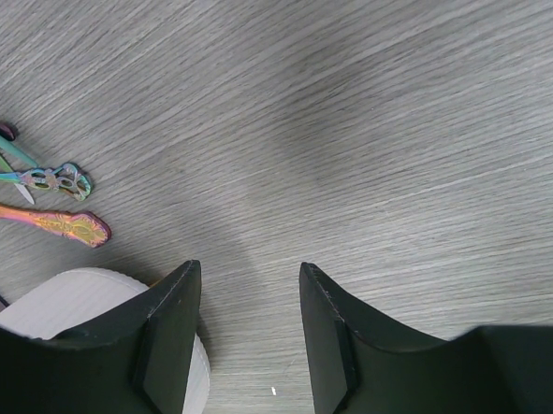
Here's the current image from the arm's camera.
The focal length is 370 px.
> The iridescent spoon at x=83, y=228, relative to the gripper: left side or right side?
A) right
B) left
B) left
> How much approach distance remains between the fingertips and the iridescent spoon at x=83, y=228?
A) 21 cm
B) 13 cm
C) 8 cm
C) 8 cm
